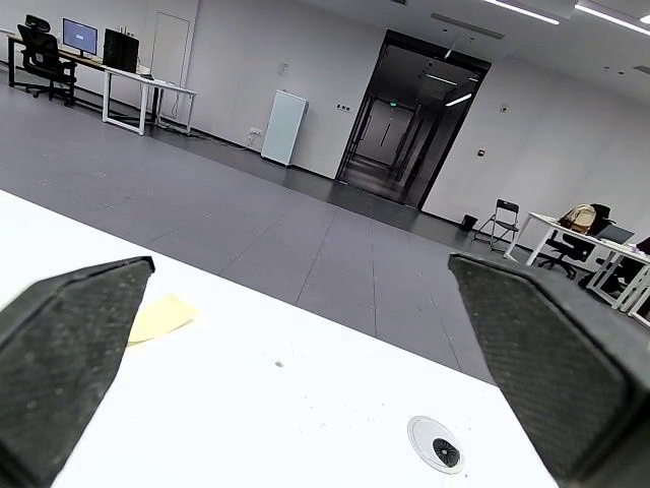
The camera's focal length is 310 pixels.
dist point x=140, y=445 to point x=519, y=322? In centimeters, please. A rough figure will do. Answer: Around 29cm.
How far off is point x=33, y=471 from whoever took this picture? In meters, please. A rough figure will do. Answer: Approximately 0.05m.
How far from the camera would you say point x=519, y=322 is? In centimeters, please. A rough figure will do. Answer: 7cm, roughly.
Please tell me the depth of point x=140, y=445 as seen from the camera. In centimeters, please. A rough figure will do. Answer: The camera is 24cm from point x=140, y=445.
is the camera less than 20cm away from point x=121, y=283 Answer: Yep
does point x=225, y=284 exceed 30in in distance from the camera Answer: Nope
